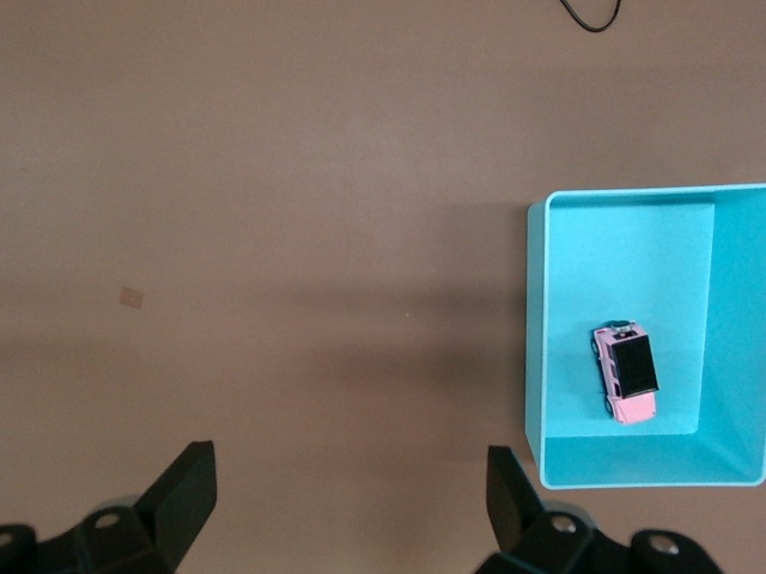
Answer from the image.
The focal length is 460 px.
### What is the direct line distance between the turquoise bin at (668,260) and the pink jeep toy at (620,343) (inches)? Number only.
5.1

### how wide would u say the pink jeep toy is
Answer in inches. Number only.
2.2

